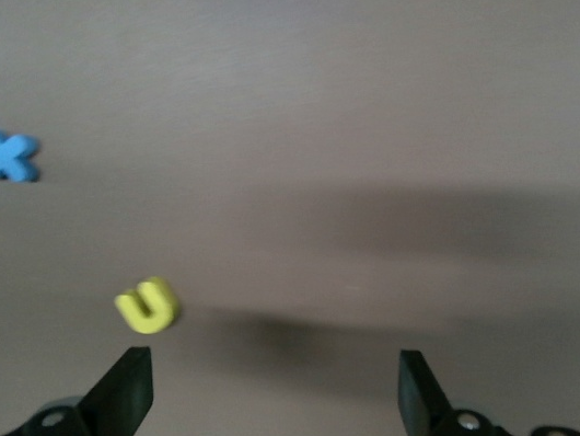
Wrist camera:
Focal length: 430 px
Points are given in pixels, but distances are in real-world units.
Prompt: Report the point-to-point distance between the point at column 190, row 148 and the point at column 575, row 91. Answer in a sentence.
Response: As the crow flies, the point at column 190, row 148 to the point at column 575, row 91 is 17.2 cm.

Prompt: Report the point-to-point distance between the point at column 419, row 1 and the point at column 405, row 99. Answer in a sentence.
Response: As the crow flies, the point at column 419, row 1 to the point at column 405, row 99 is 4.1 cm.

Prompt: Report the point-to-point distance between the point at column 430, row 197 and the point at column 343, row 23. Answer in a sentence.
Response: As the crow flies, the point at column 430, row 197 to the point at column 343, row 23 is 8.6 cm.

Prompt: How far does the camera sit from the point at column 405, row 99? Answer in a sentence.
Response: The z-distance from the camera to the point at column 405, row 99 is 18.3 cm.

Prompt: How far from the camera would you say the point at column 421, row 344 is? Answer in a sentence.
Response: The range from the camera to the point at column 421, row 344 is 20.4 cm.

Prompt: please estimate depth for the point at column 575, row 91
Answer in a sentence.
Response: As far as I can tell, the point at column 575, row 91 is 17.3 cm from the camera.

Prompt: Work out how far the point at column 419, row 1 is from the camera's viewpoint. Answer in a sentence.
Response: From the lens, the point at column 419, row 1 is about 17.5 cm away.

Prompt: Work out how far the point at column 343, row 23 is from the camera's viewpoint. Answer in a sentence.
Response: The point at column 343, row 23 has a depth from the camera of 18.1 cm.

